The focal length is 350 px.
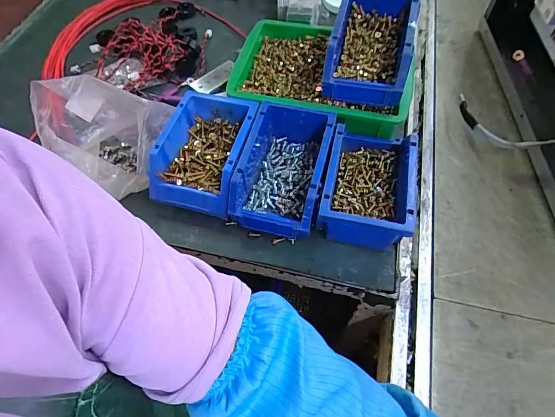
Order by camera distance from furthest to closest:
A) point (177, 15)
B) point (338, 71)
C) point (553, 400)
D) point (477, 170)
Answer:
point (177, 15)
point (477, 170)
point (338, 71)
point (553, 400)

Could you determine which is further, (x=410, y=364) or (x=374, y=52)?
(x=374, y=52)

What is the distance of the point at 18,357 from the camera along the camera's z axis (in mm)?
154

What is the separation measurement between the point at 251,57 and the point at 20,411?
532 mm

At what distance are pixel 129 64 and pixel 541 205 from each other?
0.68 meters

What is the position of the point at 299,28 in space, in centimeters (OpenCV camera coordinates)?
(3.6, -30.0, 58.8)

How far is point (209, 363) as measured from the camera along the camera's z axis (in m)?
0.22

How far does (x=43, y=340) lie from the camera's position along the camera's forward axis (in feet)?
0.54

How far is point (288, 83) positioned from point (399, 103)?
0.17 metres

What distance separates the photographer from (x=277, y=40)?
583 mm

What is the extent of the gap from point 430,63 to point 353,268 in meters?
0.46

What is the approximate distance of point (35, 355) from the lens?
16.0 cm

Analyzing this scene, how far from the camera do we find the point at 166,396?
0.776 feet

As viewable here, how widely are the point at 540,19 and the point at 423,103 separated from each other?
202 mm

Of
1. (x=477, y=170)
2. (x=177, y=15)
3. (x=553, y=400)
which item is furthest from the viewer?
(x=177, y=15)

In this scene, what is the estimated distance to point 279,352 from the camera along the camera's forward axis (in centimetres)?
25.9

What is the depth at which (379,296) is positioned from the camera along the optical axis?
409 mm

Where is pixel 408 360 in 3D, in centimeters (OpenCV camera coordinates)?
(14.6, 16.9, 39.7)

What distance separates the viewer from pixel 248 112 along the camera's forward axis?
0.47m

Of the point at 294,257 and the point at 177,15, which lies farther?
the point at 177,15

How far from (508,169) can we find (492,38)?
1.010 ft

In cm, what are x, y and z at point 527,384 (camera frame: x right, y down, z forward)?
(26.2, 18.5, 37.5)

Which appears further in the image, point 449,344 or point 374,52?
point 374,52
